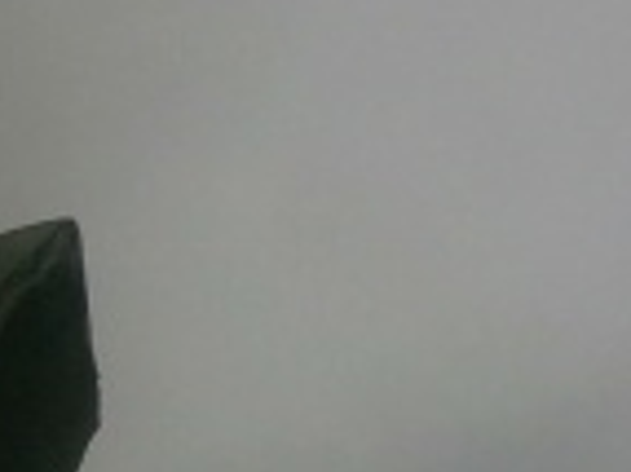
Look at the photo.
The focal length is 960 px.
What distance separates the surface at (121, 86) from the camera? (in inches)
Approx. 10.6 inches.
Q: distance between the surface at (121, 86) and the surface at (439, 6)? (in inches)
Approx. 4.0 inches.
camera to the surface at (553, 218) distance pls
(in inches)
Approx. 11.4 inches.
